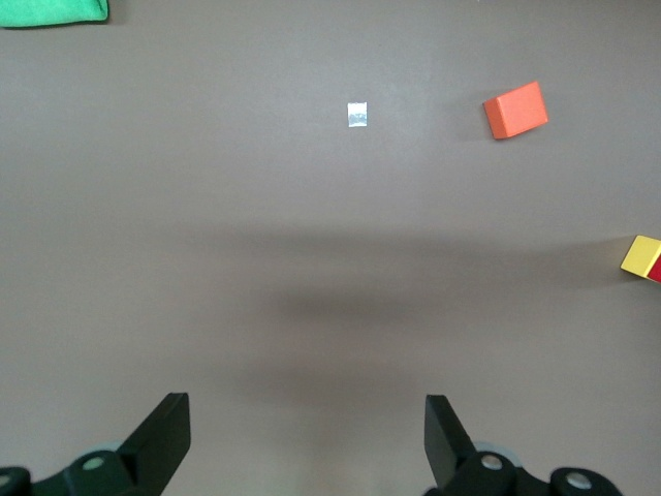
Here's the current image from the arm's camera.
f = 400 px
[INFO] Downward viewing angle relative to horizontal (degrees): 77
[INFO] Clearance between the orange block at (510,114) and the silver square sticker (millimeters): 144
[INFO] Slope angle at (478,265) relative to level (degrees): 0
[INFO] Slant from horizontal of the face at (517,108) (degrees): 2
